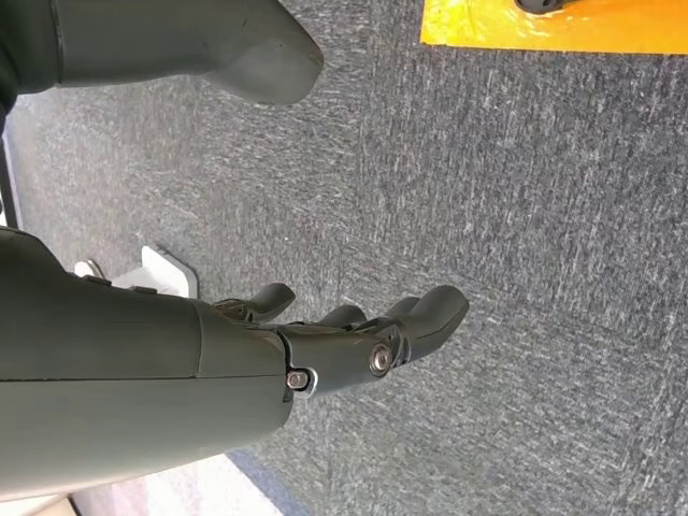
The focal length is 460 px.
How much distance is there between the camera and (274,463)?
107.5 centimetres

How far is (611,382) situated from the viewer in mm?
531

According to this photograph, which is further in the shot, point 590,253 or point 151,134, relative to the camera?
point 151,134

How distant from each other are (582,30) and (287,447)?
93.0cm

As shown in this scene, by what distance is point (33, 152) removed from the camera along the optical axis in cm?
196.9

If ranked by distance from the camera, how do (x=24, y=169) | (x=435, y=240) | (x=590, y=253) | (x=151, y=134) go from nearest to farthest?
(x=590, y=253) → (x=435, y=240) → (x=151, y=134) → (x=24, y=169)

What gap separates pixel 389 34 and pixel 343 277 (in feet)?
1.254

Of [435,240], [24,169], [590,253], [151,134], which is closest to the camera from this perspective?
[590,253]

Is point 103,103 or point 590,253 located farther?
point 103,103

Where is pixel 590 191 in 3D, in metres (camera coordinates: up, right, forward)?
(0.071, 0.266, 0.504)

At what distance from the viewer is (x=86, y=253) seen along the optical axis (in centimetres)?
175.6

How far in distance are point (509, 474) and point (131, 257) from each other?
124.2 cm

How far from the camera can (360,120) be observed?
0.701 meters

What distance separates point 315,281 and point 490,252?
0.353m

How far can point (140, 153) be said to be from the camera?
125.2 centimetres

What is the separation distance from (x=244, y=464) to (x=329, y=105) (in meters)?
0.920

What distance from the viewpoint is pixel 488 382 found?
2.103 feet

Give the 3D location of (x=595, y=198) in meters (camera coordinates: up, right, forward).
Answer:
(0.064, 0.271, 0.503)

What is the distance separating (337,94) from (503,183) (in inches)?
12.01

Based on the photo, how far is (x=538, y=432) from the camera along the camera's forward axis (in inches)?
23.88

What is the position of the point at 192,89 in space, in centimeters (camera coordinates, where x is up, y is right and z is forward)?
(36.6, -32.8, 100.0)

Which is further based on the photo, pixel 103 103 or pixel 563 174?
pixel 103 103

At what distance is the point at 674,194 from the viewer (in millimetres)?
453
